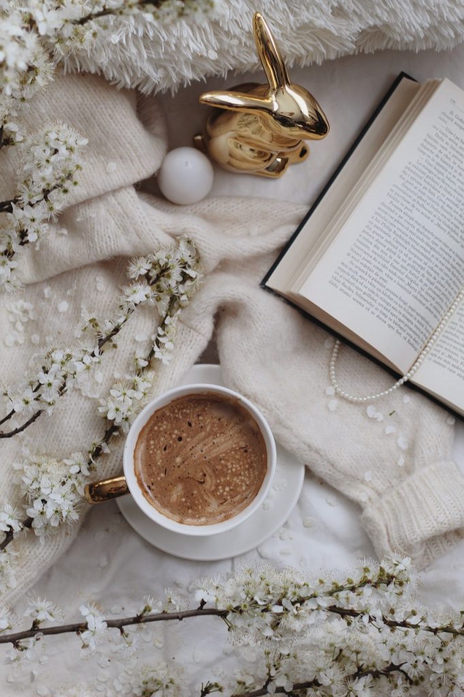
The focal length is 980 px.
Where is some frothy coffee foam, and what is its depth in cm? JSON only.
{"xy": [200, 459], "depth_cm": 73.0}
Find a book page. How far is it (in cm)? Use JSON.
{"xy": [341, 186], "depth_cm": 76.8}
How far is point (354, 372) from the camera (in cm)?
77.2
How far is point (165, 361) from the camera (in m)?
0.734
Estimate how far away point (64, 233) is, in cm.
73.3
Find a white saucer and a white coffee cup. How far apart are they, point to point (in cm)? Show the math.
White saucer: pixel (243, 531), depth ~ 74.7 cm
White coffee cup: pixel (137, 490), depth ~ 70.4 cm
Difference in the image plane ~ 8.6 cm
Depth difference = 74.7 - 70.4 = 4.3 cm
Straight-line distance = sqrt(difference in the image plane**2 + depth difference**2) = sqrt(8.6**2 + 4.3**2) = 9.6 cm
